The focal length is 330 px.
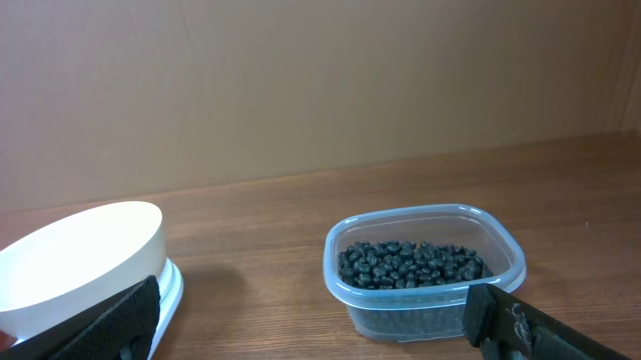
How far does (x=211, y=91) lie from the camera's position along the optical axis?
578mm

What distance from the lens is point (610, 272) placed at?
30.9 cm

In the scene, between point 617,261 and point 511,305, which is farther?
point 617,261

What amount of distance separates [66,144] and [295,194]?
0.470m

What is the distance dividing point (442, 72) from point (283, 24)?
10.93 inches

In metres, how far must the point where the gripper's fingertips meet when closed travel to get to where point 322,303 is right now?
0.256

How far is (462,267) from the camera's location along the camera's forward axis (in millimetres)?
295

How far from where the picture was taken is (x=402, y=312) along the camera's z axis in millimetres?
253

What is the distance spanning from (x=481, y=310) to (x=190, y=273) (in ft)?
1.285

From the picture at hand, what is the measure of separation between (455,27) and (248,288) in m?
0.500

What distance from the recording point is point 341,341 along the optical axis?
290 millimetres

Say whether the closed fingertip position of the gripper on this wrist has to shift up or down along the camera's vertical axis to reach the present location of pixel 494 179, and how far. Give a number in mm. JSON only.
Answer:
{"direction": "up", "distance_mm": 34}

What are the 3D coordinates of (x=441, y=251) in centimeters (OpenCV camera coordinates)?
(12.1, 7.0, 31.5)

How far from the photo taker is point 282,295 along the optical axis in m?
0.352

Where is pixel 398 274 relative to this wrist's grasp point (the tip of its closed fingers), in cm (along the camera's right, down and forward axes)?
(6.9, 4.7, 18.3)

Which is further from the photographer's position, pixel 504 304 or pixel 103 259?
pixel 103 259

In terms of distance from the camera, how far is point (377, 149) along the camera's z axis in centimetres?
61.8

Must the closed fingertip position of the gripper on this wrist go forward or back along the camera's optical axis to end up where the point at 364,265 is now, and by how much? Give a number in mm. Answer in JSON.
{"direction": "forward", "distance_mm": 195}

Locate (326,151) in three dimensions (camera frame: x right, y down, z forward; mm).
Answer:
(17, -53, 623)

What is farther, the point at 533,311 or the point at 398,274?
the point at 398,274

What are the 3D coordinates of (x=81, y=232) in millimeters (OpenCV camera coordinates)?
(-278, 63, 379)

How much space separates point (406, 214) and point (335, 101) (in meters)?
0.312

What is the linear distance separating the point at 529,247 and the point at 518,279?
0.153 m

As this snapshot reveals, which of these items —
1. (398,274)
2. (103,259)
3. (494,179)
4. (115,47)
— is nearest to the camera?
(398,274)

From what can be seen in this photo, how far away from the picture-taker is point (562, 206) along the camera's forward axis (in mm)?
414

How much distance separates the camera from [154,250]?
313 mm

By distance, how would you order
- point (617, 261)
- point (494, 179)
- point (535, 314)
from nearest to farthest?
point (535, 314) → point (617, 261) → point (494, 179)
